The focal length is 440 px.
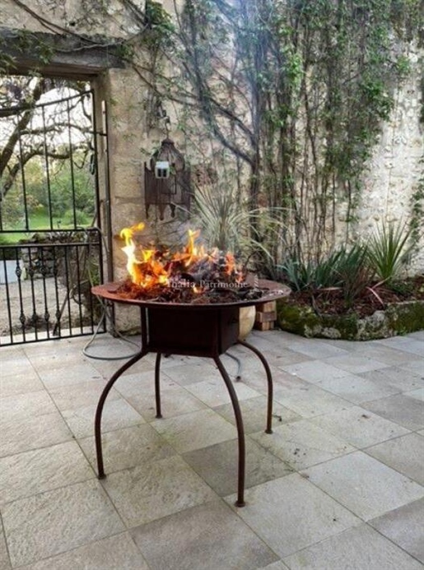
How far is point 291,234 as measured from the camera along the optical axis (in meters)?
4.51

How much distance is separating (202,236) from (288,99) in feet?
5.36

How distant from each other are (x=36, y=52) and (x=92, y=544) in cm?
308

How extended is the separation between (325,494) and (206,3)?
3732 mm

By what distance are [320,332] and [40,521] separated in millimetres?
2773

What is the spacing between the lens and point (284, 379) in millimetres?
2891

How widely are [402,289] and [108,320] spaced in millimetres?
2889

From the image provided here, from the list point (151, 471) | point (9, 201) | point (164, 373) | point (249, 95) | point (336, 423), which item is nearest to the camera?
point (151, 471)

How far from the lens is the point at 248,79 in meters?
4.02

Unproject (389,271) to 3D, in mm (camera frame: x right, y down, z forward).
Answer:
(1803, -142, 4480)

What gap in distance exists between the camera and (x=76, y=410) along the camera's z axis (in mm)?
2445

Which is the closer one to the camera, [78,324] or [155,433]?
[155,433]

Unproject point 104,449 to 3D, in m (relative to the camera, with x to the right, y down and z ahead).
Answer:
(-0.50, 0.76, 2.05)

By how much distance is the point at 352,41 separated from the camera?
4484 mm

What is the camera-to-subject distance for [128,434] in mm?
2180

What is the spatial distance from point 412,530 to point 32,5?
12.2 feet

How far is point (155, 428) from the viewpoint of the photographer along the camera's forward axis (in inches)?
88.4

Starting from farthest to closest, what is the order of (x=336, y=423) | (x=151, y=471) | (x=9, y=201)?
(x=9, y=201) > (x=336, y=423) > (x=151, y=471)

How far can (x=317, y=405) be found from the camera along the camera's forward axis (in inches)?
98.2

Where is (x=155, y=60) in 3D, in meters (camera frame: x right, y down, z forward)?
(-0.45, -1.80, 3.53)

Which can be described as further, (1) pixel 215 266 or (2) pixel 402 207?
(2) pixel 402 207

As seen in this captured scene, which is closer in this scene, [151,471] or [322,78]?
[151,471]

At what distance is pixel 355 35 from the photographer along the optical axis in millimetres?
4500
